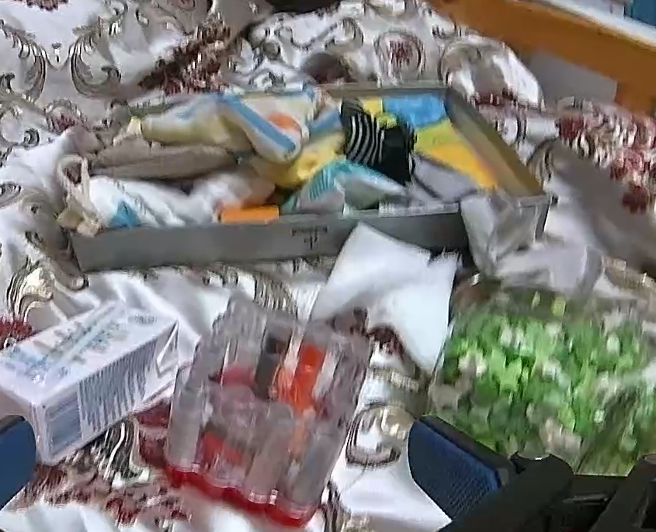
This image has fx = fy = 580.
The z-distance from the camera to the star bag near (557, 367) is 0.279 m.
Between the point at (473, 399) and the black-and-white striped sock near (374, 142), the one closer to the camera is the point at (473, 399).
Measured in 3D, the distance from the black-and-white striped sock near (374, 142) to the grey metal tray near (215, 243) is 0.137 m.
